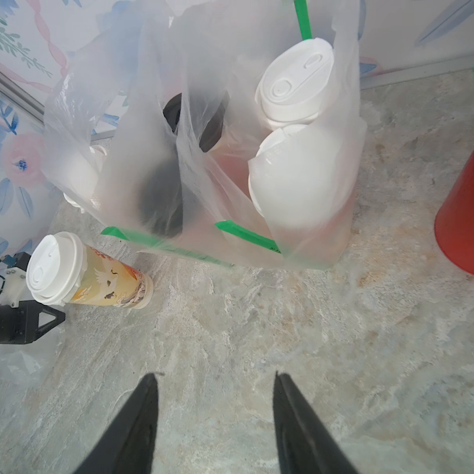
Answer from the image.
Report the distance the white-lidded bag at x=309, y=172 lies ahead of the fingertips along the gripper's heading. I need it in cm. 10.5cm
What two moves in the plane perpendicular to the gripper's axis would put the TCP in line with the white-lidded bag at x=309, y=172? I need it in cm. Right: 5.4cm, up: 4.7cm
